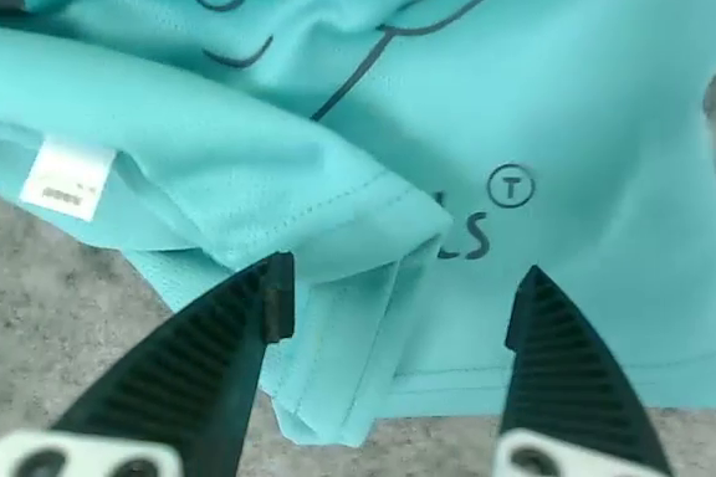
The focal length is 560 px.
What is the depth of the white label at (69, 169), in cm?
11.5
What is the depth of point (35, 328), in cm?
16.9
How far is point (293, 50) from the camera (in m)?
0.13
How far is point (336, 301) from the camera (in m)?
0.15
